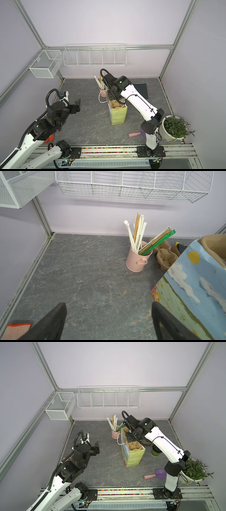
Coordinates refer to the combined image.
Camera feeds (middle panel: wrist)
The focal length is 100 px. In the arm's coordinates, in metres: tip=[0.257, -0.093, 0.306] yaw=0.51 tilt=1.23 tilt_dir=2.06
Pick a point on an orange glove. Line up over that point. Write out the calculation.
Orange glove: pixel (18, 330)
Where the gripper would land: (99, 338)
Error right in the image ≈ -0.257 m
Error up in the image ≈ 0.019 m
Image right, in the arm's axes = (cos(yaw), sin(yaw)) = (cos(0.51), sin(0.51)) = (0.873, 0.488)
Image up, in the arm's axes = (-sin(yaw), cos(yaw)) = (-0.488, 0.873)
Move = error right × image right + error up × image up = -0.257 × (0.873, 0.488) + 0.019 × (-0.488, 0.873) = (-0.234, -0.109) m
Goal = tip + move = (0.257, -0.093) + (-0.234, -0.109) = (0.023, -0.202) m
Distance to move = √((-0.234)² + (-0.109)²) = 0.258 m
Lined up to begin with (within 0.02 m)? 0.258 ≥ 0.02, so no
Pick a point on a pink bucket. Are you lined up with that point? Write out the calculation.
Pink bucket: pixel (137, 261)
Where the gripper would land: (99, 338)
Error right in the image ≈ 0.150 m
Error up in the image ≈ 0.238 m
Image right, in the arm's axes = (cos(yaw), sin(yaw)) = (cos(0.51), sin(0.51)) = (0.873, 0.488)
Image up, in the arm's axes = (-sin(yaw), cos(yaw)) = (-0.488, 0.873)
Move = error right × image right + error up × image up = 0.150 × (0.873, 0.488) + 0.238 × (-0.488, 0.873) = (0.015, 0.281) m
Goal = tip + move = (0.257, -0.093) + (0.015, 0.281) = (0.272, 0.188) m
Distance to move = √(0.015² + 0.281²) = 0.281 m
Lined up (within 0.02 m)? 0.281 ≥ 0.02, so no
